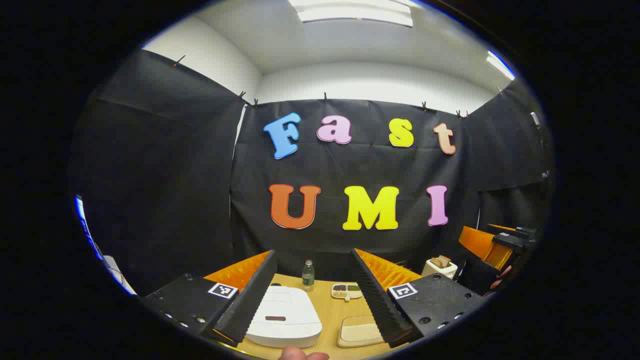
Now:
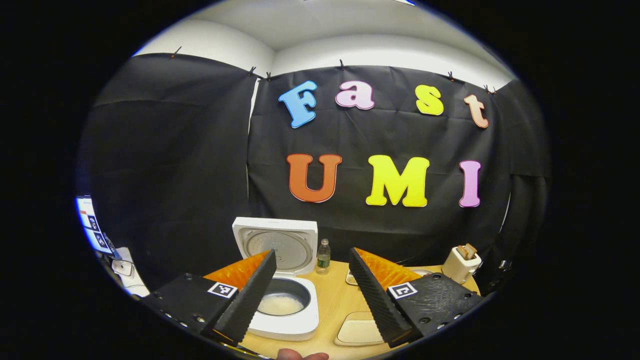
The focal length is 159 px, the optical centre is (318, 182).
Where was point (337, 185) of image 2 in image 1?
[316, 213]
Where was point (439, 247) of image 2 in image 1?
[413, 261]
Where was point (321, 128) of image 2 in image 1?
[302, 160]
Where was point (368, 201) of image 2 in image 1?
[344, 226]
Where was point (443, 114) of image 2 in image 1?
[412, 145]
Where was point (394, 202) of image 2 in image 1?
[368, 226]
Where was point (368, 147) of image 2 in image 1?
[345, 179]
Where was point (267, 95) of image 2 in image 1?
[253, 123]
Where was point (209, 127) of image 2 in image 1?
[198, 150]
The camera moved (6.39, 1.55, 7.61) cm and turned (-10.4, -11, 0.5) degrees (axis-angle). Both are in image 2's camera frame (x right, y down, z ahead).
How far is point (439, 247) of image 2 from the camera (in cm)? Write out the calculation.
Same point in image 1: (413, 261)
Lens distortion: too large to triangulate
Depth ≈ 64.1 cm
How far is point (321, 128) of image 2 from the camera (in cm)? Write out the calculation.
Same point in image 1: (302, 160)
Lens distortion: too large to triangulate
Depth ≈ 83.8 cm
